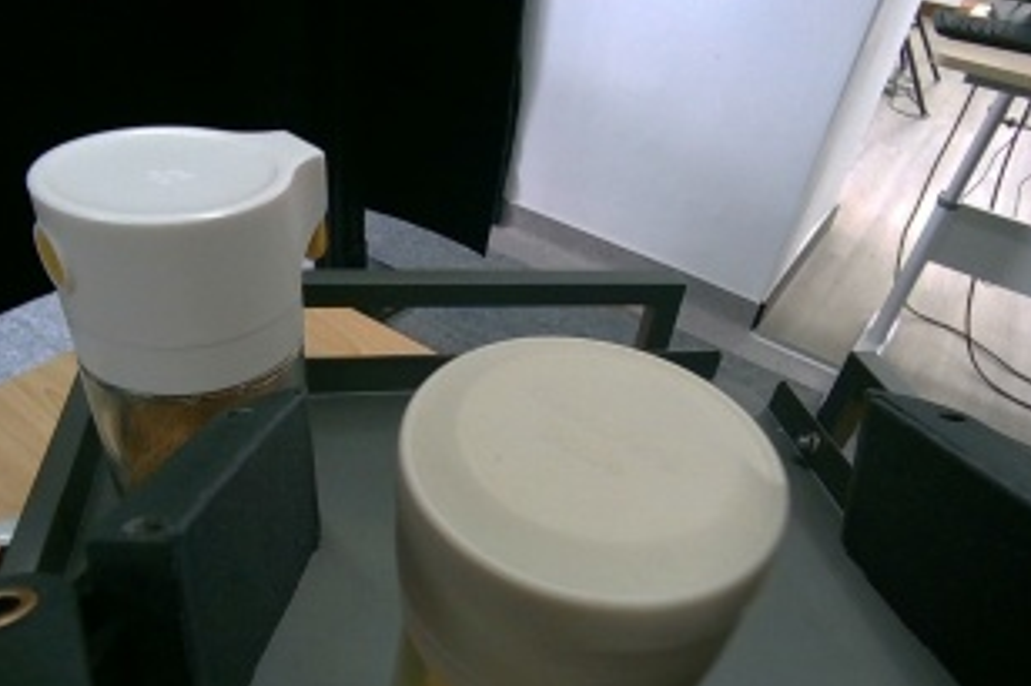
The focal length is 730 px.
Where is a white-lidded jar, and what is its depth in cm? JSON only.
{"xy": [594, 493], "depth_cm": 8.9}
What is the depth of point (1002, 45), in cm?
135.3
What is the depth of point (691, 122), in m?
1.770
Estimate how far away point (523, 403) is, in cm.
10.1
